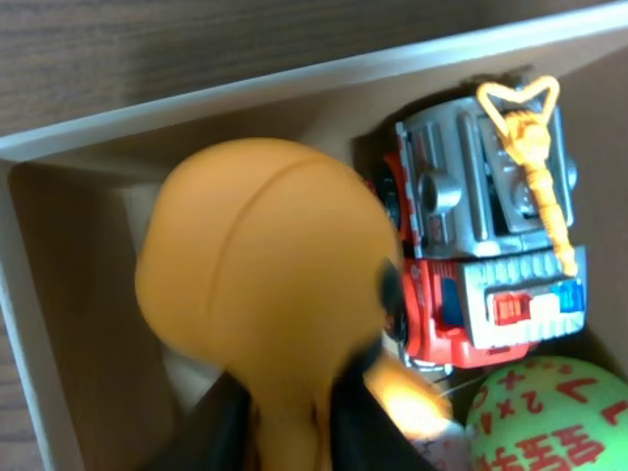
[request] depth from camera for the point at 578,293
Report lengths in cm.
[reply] It's 13.2cm away.
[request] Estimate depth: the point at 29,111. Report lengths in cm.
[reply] Depth: 17.6cm.
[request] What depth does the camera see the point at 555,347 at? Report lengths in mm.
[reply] About 191mm from the camera.
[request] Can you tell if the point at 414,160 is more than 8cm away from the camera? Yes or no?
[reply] yes
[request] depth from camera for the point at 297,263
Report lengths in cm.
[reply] 8.1cm.
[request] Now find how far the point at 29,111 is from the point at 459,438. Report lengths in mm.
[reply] I get 234mm.
